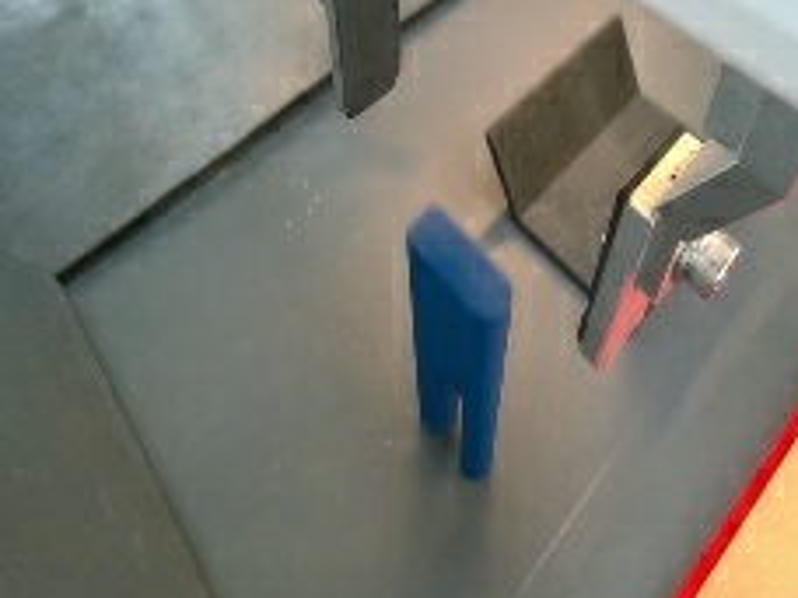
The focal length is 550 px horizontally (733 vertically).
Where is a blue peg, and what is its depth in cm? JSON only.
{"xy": [460, 299], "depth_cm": 17.2}
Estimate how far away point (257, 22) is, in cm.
33.6
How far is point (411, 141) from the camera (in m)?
0.346
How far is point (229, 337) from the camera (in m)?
0.283
